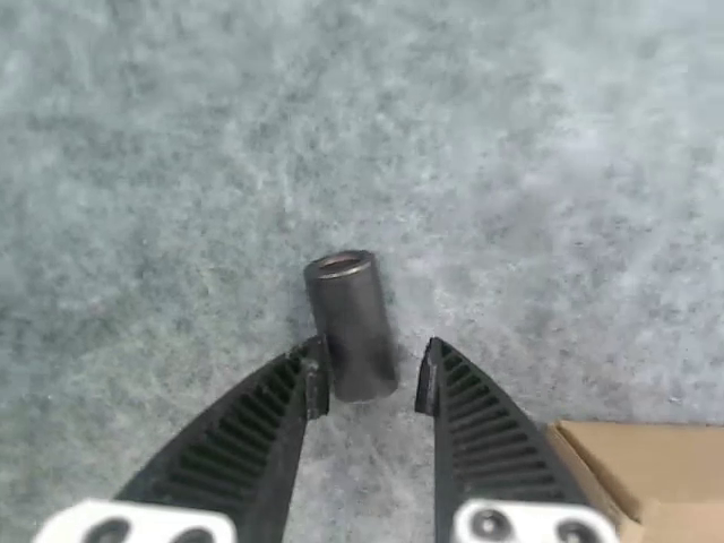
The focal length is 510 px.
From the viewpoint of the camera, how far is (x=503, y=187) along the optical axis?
142mm

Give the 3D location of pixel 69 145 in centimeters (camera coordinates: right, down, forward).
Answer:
(-6.7, -2.8, 12.1)

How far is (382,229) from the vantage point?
138 mm

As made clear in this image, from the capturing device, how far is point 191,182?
12.7 cm

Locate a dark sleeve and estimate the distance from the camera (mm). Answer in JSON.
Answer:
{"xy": [352, 322], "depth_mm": 123}

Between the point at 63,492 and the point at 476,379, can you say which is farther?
the point at 63,492

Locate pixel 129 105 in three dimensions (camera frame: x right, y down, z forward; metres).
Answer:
(-0.053, -0.038, 0.121)

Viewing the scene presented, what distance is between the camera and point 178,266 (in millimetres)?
131

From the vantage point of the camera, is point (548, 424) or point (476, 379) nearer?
point (476, 379)

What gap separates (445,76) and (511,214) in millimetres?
42

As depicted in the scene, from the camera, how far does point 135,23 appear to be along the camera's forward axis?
11.6 centimetres

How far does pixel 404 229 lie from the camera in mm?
140

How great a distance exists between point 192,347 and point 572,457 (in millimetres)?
111

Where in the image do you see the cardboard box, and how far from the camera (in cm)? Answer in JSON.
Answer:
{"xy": [634, 464], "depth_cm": 14.1}

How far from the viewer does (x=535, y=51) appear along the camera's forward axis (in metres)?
0.134

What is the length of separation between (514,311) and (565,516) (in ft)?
0.263

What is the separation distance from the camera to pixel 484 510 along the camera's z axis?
2.98 inches

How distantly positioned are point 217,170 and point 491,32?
77 millimetres
